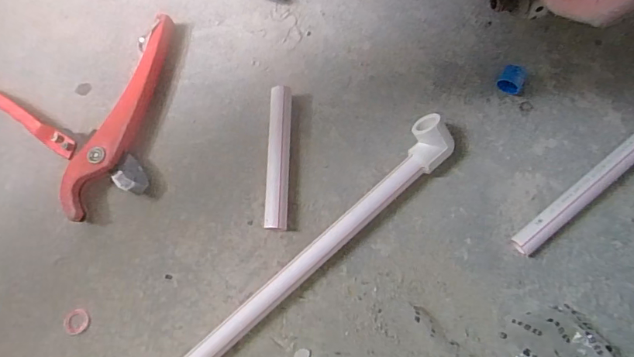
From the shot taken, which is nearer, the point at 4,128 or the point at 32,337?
the point at 32,337

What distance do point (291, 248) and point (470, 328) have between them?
17.4cm

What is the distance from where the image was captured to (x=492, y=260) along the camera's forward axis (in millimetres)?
400

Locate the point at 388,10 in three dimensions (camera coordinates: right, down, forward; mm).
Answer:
(78, -182, 460)

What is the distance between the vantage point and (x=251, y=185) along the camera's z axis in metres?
0.423

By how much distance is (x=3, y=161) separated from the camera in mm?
452

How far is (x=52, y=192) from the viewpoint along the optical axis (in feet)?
1.427

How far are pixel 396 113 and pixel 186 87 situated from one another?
0.215 m

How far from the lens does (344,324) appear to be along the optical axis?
391 millimetres

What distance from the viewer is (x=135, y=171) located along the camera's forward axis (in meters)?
0.424

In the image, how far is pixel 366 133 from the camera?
0.430 metres

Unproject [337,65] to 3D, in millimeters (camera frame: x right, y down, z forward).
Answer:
(22, -118, 448)

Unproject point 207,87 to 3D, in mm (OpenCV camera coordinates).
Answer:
(-111, -93, 452)

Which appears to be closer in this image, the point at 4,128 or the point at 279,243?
the point at 279,243

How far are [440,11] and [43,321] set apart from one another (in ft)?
1.579

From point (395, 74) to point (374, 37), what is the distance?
48 millimetres

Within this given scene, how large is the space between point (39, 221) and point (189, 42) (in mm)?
222

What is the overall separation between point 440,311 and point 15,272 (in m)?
0.384

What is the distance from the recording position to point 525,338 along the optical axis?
36.4 cm

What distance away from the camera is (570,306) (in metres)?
0.385
